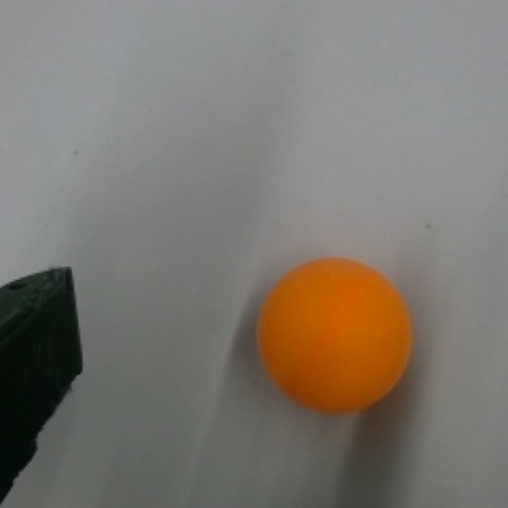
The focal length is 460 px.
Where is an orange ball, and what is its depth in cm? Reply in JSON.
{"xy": [335, 322], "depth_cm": 11.0}
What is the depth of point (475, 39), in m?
0.158
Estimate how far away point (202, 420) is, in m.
0.146
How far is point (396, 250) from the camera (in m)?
0.148
